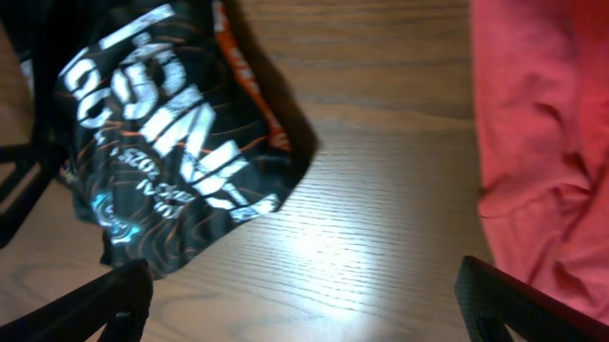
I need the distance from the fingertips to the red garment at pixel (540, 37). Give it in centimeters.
20 cm
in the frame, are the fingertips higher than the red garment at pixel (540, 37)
no
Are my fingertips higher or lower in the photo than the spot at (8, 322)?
higher
